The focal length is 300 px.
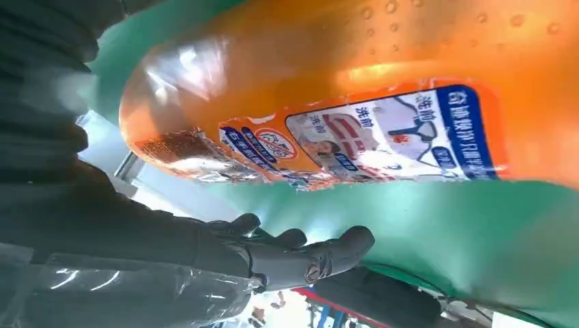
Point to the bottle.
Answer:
(356, 89)

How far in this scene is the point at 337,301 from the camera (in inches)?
27.97
